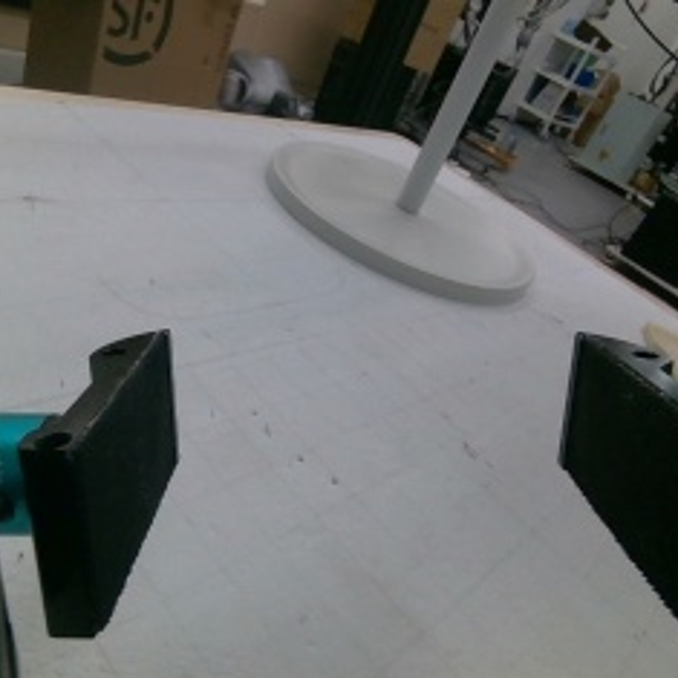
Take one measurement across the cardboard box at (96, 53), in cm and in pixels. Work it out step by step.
True span ≈ 57.0 cm
Edge pixels: (27, 53), (226, 53)
Span in pixels = 226 − 27 = 199 px
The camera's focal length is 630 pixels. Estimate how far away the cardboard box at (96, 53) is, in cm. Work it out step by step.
Distance from the camera = focal length × true span / span in pixels = 630 × 57.0 / 199 = 180.5 cm
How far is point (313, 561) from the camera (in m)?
0.189
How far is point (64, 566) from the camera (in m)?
0.069
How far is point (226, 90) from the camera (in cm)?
235.1
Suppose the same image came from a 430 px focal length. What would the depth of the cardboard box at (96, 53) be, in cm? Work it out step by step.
Distance from the camera = focal length × true span / span in pixels = 430 × 57.0 / 199 = 123.2 cm
